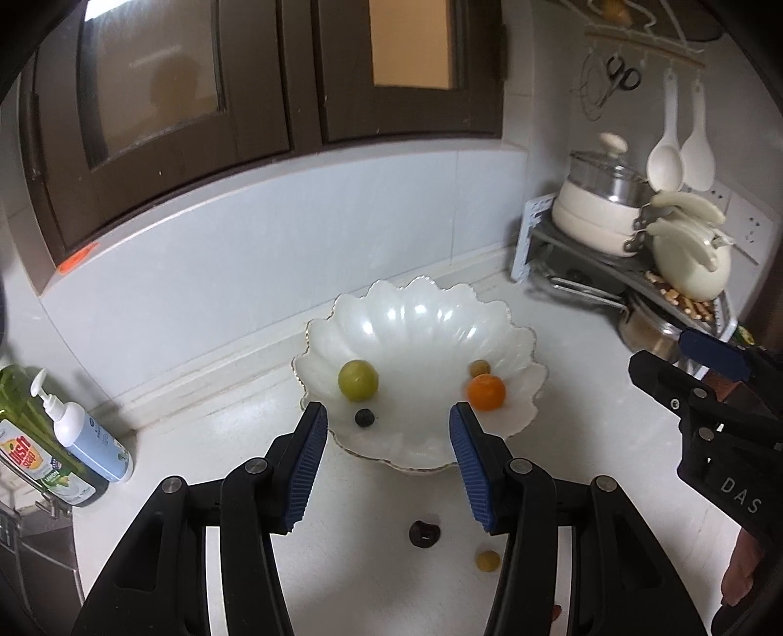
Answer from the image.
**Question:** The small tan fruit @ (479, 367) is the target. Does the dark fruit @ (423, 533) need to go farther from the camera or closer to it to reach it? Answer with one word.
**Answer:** farther

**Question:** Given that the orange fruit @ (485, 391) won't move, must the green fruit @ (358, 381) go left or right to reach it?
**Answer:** right

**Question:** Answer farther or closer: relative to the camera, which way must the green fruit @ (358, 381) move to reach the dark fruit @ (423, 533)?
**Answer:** closer

